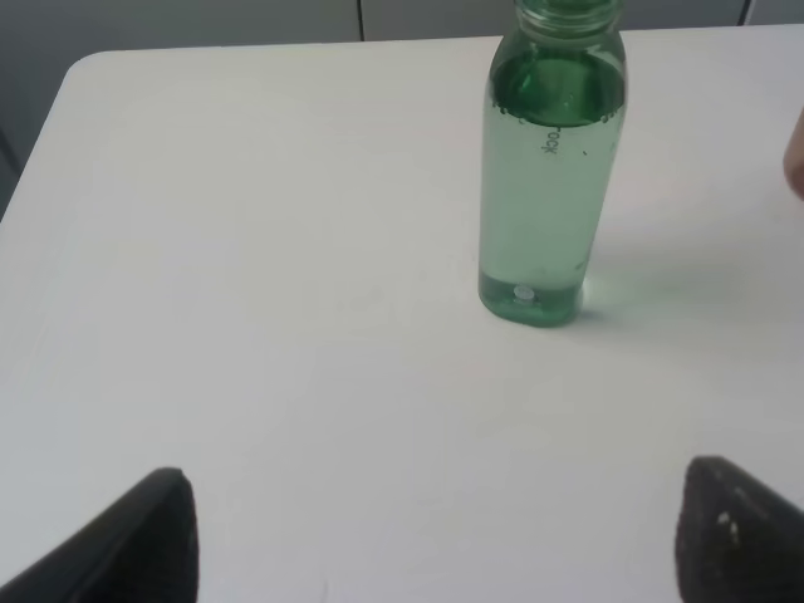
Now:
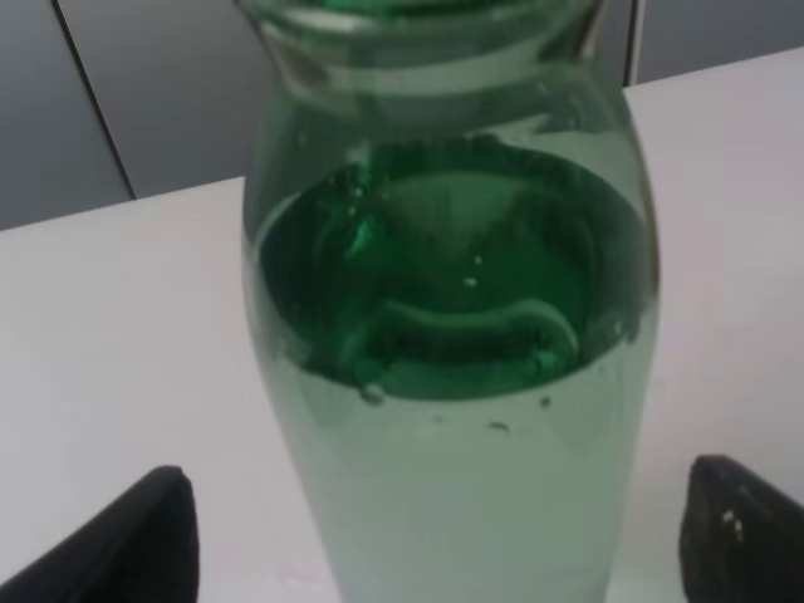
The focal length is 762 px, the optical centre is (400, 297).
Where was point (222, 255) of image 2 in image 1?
[431, 86]
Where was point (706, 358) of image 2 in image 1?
[696, 200]
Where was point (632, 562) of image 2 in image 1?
[615, 277]
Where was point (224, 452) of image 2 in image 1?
[421, 190]
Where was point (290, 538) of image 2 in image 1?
[450, 233]
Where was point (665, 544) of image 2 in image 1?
[634, 273]
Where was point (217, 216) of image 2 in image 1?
[431, 61]
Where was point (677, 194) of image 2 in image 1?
[725, 106]
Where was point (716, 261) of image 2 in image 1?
[729, 151]
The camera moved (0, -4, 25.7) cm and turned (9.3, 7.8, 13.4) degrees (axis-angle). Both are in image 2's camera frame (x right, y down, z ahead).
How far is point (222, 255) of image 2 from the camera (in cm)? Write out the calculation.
In image 1: (431, 86)
Lens distortion: small
Without the rotation = (431, 86) rotated by (-9.3, -7.8, -13.4) degrees = (294, 223)
Parallax in x = 294 - 222 = 72 px
Pixels from centre = 294 - 400 = -106 px
Depth = (focal length · move right - pixels from centre · move ahead) / parallax = (762 · 0 - (-106) · 25.7) / 72 = (0 - (-2724.2)) / 72 = 2724.2 / 72 = 37.8 cm
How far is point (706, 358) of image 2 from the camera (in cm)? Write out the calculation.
In image 1: (696, 200)
Lens distortion: small
Without the rotation = (696, 200) rotated by (-9.3, -7.8, -13.4) degrees = (565, 274)
Parallax in x = 565 - 706 = -141 px
Pixels from centre = 565 - 400 = 165 px
Depth = (focal length · move right - pixels from centre · move ahead) / parallax = (762 · 0 - 165 · 25.7) / (-141) = (0 - 4240.5) / (-141) = -4240.5 / (-141) = 30.1 cm
